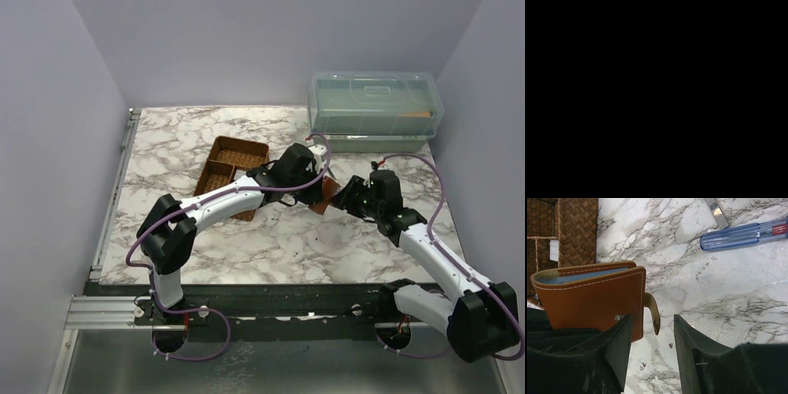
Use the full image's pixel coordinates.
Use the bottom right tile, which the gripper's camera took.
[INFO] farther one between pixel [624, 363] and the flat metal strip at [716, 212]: The flat metal strip at [716, 212]
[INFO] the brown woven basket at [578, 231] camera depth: 0.31 m
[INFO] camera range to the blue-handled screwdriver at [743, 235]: 0.18 m
